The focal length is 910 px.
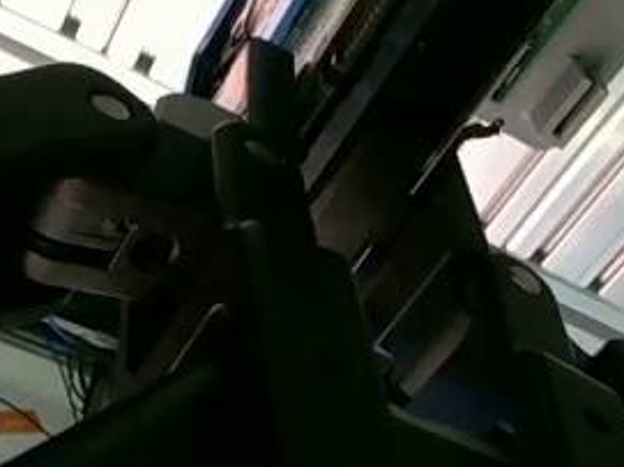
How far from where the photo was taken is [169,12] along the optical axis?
43.3cm

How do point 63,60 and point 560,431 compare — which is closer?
point 560,431

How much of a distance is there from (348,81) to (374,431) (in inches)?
2.84

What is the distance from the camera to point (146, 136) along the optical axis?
110 millimetres

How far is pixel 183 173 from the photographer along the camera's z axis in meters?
0.114

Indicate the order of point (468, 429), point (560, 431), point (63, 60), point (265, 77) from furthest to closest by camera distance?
point (63, 60)
point (265, 77)
point (468, 429)
point (560, 431)

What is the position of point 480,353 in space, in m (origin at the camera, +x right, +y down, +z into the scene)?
(0.021, 0.015, 0.117)

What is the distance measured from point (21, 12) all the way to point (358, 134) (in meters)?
0.343

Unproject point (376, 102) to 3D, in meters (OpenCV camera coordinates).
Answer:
(0.010, -0.020, 0.138)

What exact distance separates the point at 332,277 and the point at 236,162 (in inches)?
0.88

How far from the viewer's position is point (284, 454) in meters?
0.074

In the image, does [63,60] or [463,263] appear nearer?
[463,263]

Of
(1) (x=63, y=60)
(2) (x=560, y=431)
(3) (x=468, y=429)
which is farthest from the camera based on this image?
(1) (x=63, y=60)

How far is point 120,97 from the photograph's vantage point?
11.3 cm

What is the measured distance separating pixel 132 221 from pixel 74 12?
0.358 metres

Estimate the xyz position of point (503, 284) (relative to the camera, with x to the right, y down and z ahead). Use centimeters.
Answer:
(2.5, 0.7, 12.4)

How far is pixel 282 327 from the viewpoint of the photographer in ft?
0.286

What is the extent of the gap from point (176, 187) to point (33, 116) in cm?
2.0

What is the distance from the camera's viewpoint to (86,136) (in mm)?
102

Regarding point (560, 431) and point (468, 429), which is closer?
point (560, 431)

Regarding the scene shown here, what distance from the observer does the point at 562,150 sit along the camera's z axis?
47.0cm

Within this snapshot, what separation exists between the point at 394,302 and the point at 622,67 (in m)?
0.340

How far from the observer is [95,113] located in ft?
0.351
